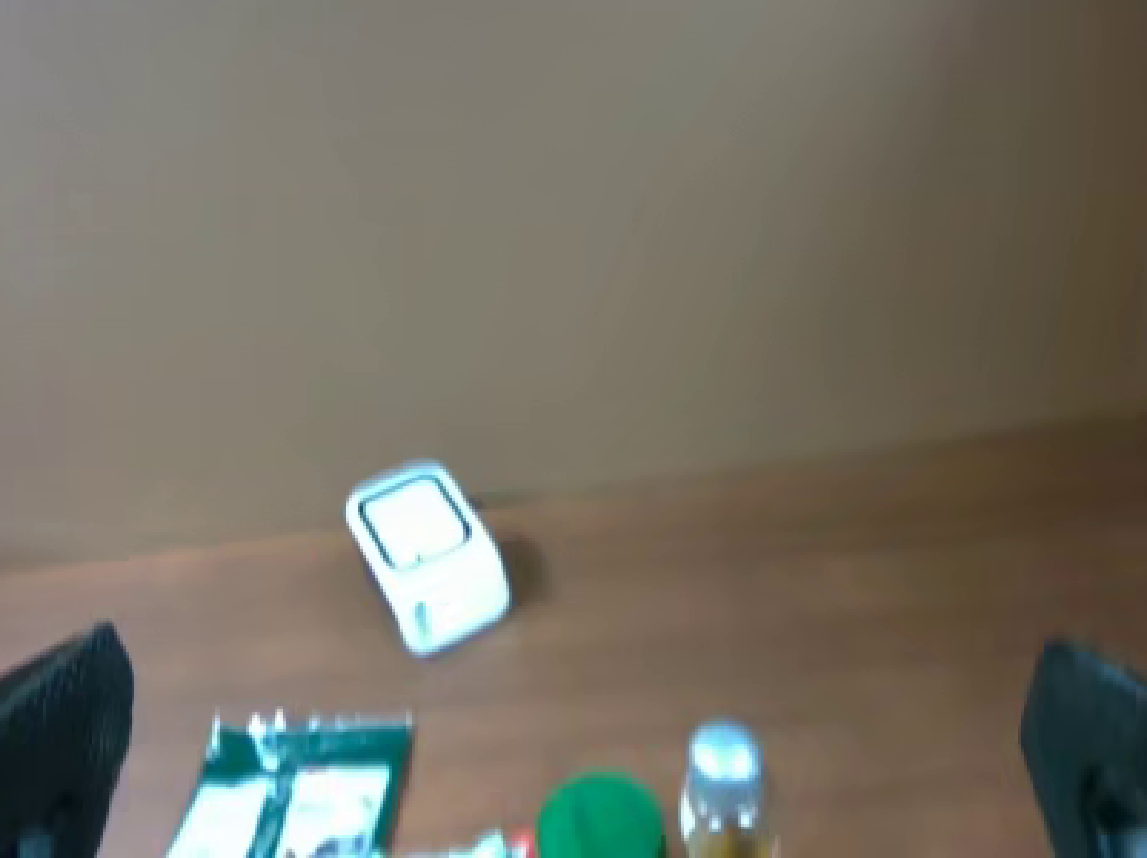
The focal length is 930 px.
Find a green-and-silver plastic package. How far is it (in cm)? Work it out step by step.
Pixel: (296, 799)
Endpoints: (198, 785), (401, 785)
Size in the image = 401 - 198 = 203 px
Actual size ≈ 13.9 cm
Distance from the camera = focal length · actual size / size in the image = 930 · 13.9 / 203 = 63.7 cm
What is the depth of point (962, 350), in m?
0.81
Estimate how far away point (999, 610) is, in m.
0.66
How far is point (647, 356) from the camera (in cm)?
80.3
